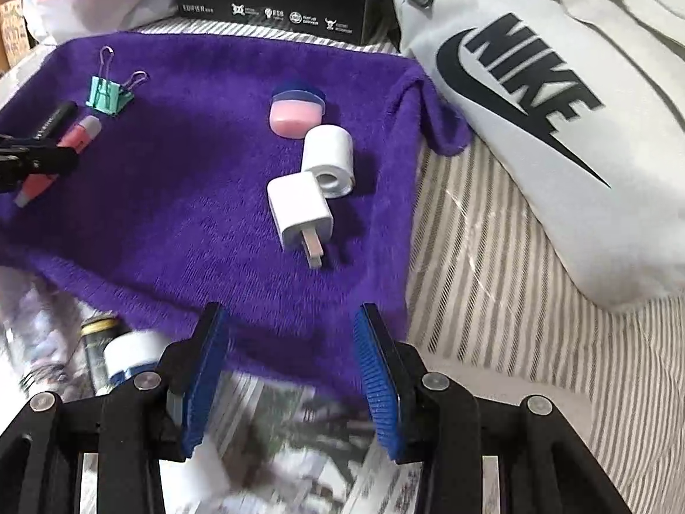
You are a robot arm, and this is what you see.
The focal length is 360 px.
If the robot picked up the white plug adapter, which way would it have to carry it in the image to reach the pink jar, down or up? Up.
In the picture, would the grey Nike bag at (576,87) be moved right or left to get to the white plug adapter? Left.
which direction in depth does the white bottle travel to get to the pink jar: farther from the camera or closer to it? Farther.
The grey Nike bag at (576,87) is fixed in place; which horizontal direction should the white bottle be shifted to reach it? Right.
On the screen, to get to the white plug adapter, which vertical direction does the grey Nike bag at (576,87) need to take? Down.
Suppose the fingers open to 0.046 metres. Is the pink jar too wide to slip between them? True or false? False.
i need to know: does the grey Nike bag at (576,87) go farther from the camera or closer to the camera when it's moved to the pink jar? Farther.
